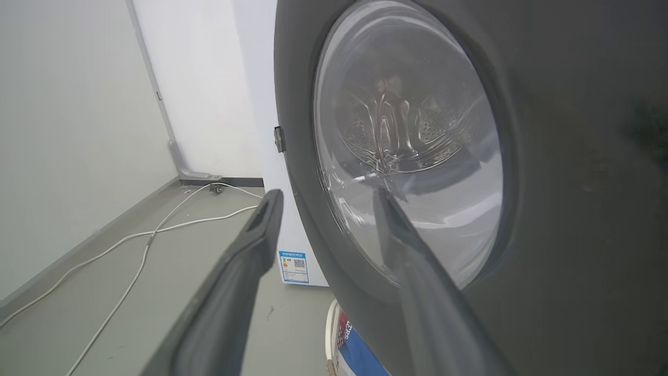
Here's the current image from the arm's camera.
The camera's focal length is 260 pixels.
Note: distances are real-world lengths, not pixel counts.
(1) Distance of point <211, 153> relative to point <143, 67>?
Solution: About 0.436m.
(2) For this image, is point <211, 153> less than 2m away from the camera?
Solution: Yes.
(3) From where this photo was taken, how far away is point <344, 329>?
Solution: About 0.478m.
(4) What's the depth to point <197, 207>?
Solution: About 1.139m.
